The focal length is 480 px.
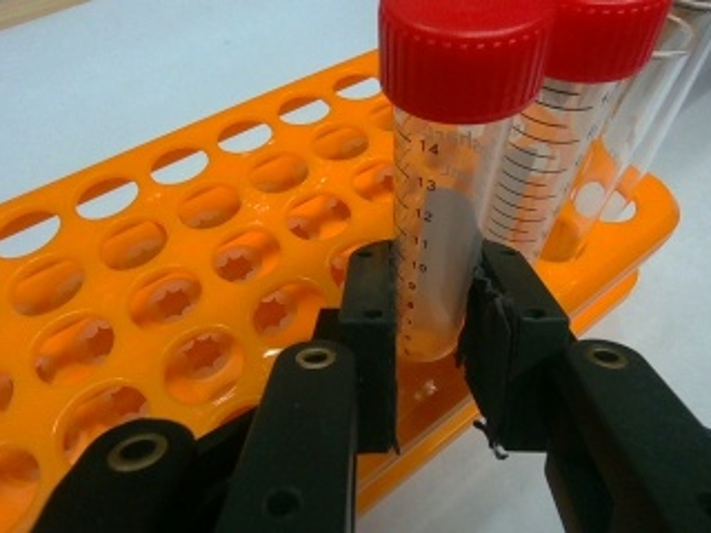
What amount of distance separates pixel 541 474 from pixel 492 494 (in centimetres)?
1.6

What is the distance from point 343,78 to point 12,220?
0.374 feet

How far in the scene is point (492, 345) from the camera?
7.8 cm

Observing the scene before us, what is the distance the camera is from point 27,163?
0.234m

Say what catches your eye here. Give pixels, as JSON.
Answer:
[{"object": "clear red-capped tube", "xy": [438, 167]}]

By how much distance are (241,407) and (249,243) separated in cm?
4.6

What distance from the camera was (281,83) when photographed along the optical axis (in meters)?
0.261

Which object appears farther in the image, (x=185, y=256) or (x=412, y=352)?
(x=185, y=256)

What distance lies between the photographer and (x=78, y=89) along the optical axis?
0.878 ft

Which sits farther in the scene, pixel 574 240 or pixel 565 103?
pixel 574 240

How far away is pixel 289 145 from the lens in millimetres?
155

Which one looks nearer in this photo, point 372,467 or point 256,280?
point 372,467

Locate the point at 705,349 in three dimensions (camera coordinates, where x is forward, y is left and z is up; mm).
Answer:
(155, -119, -28)

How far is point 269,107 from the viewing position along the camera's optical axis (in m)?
0.167

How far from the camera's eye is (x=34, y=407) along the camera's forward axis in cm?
10.8

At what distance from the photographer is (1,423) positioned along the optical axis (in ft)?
0.349

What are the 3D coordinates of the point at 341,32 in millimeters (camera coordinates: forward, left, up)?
(289, 8, 140)

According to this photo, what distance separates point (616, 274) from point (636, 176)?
29 millimetres
